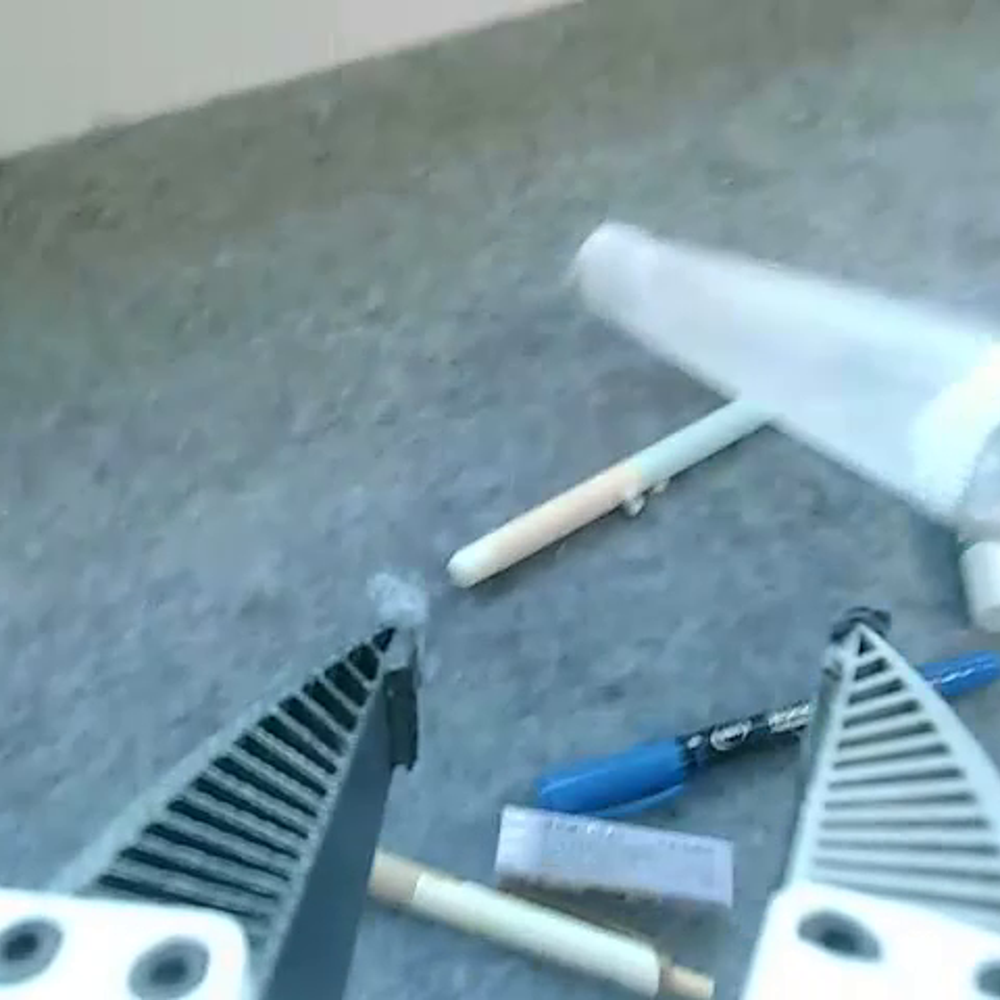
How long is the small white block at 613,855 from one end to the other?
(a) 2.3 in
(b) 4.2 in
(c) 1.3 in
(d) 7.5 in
a
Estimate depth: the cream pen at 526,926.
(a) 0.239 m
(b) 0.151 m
a
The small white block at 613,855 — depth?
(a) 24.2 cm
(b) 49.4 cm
a
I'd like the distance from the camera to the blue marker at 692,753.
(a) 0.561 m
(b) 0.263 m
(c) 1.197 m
b
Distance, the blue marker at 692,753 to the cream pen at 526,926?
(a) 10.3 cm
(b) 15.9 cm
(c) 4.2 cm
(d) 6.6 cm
d
